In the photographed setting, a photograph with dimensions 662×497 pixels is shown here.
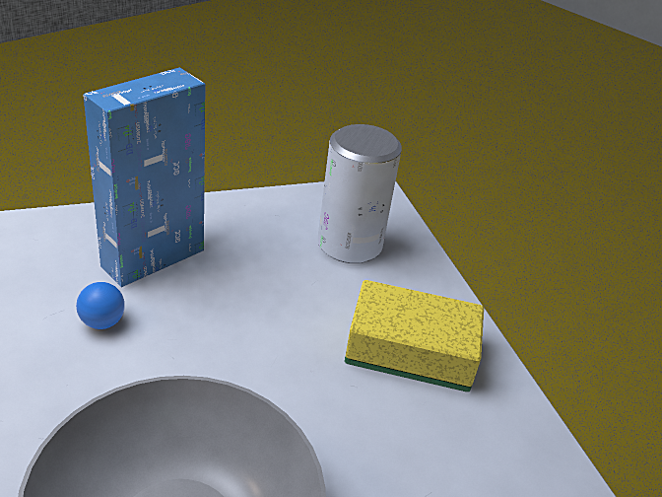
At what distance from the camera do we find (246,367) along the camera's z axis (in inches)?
24.22

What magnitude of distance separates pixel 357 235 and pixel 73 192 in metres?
1.758

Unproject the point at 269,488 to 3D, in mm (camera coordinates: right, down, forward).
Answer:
(-42, 163, 509)

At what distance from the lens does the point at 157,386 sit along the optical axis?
0.528 metres

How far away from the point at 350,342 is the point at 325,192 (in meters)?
0.163

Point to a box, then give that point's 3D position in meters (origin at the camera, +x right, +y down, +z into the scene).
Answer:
[147, 172], at (-0.154, -0.064, 0.624)

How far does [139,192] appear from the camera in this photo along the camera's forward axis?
2.067 feet

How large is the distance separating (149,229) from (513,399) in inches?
13.51

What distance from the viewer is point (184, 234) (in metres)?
0.696

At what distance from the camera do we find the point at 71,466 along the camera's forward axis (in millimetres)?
489

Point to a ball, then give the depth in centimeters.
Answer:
(99,305), 60.5 centimeters

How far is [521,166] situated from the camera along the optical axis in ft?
8.801

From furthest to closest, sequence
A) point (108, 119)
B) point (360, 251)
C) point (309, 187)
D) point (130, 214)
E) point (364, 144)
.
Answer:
point (309, 187) → point (360, 251) → point (364, 144) → point (130, 214) → point (108, 119)

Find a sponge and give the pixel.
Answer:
[416,335]

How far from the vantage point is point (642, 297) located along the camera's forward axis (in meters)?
2.167

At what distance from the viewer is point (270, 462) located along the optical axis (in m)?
0.517

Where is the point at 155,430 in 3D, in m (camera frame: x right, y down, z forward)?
(-0.125, 0.130, 0.529)

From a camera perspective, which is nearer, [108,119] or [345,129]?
[108,119]

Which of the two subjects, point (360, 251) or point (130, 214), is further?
point (360, 251)

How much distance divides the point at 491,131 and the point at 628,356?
45.69 inches
